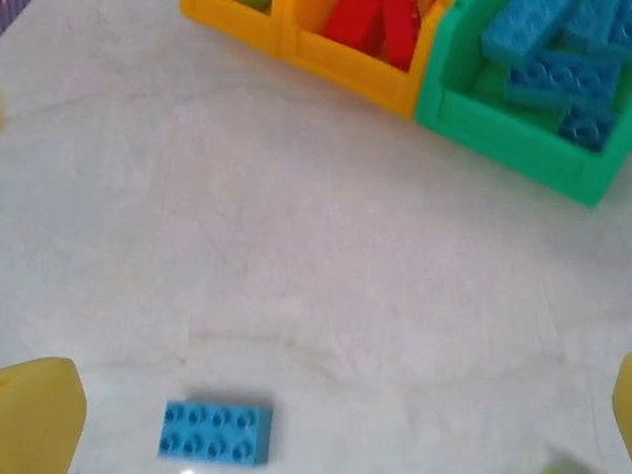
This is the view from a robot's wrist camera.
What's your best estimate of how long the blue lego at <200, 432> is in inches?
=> around 2.6 inches
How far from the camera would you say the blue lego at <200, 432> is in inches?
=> around 12.4 inches
